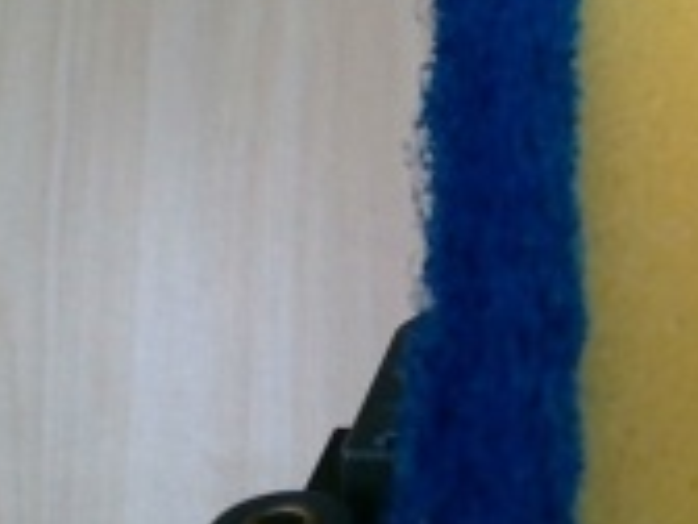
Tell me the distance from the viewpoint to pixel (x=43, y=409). 249 mm
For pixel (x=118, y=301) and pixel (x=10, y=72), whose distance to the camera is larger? pixel (x=10, y=72)
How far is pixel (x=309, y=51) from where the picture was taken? 283 mm
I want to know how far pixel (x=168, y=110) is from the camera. 284 mm
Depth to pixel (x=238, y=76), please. 284 mm
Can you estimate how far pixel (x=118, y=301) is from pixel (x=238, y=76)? 76 mm
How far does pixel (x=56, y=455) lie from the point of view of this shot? 242 mm
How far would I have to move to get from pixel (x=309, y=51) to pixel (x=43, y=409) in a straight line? 125 mm
